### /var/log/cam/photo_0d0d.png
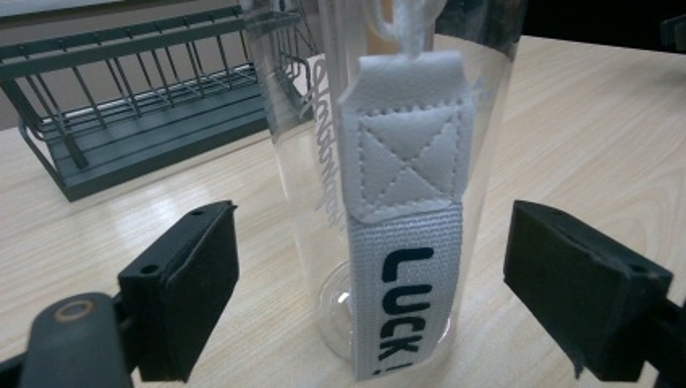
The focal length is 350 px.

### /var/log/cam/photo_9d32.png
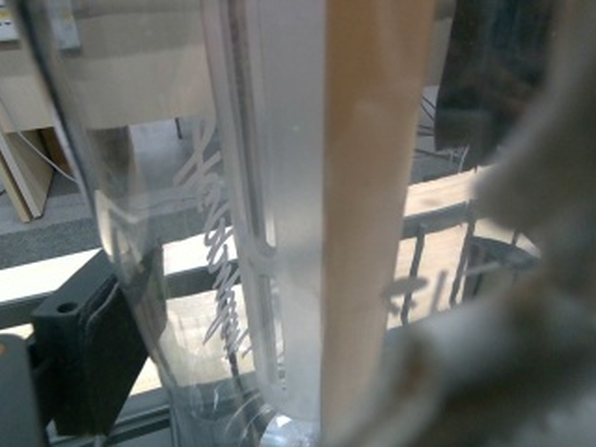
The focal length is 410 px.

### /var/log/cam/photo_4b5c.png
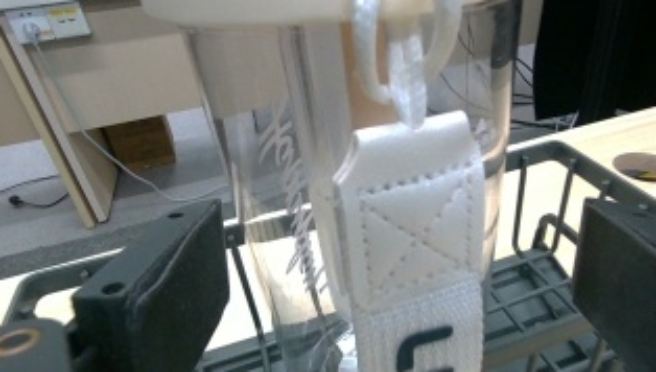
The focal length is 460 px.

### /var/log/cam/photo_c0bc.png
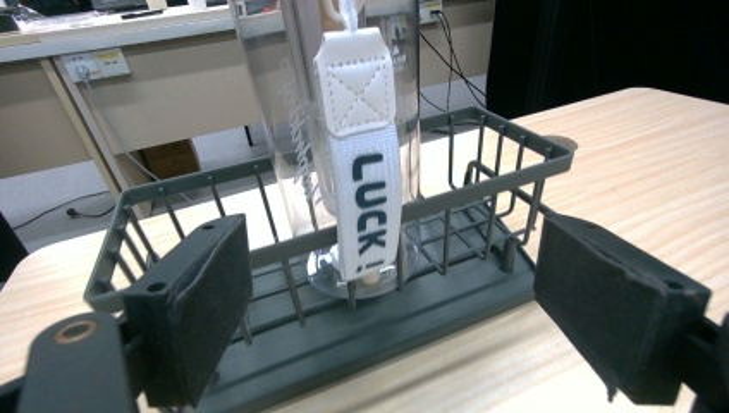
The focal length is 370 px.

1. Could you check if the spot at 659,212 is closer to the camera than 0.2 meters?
nope
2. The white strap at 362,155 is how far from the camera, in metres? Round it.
0.13
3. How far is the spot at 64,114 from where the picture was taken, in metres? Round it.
1.26
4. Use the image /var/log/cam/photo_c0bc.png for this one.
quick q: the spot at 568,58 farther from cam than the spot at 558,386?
yep
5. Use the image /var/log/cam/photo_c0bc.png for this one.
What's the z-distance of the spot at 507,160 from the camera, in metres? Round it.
0.43
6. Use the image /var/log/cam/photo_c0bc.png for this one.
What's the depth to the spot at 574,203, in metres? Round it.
0.33
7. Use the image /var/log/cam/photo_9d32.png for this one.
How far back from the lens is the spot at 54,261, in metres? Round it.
0.29
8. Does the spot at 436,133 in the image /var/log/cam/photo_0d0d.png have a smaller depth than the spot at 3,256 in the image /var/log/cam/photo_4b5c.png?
yep
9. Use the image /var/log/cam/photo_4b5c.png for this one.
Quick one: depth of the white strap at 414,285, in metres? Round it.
0.08
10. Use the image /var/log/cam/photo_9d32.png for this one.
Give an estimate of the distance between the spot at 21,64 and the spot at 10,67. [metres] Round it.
0.03
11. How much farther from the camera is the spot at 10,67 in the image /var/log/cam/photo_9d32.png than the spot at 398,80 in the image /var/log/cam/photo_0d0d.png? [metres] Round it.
1.09
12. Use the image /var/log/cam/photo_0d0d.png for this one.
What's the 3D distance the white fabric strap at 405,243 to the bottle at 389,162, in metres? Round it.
0.02
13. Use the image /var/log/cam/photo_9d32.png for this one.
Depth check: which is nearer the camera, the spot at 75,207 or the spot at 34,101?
spot at 34,101
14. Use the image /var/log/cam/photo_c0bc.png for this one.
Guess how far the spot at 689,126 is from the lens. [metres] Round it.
0.44
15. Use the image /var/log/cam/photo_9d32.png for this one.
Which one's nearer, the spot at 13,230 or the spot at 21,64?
spot at 21,64
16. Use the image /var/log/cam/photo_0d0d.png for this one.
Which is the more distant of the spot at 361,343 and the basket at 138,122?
basket at 138,122
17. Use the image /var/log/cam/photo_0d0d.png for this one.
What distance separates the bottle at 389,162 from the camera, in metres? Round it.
0.07
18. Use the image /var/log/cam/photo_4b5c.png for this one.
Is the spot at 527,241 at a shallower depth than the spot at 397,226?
nope
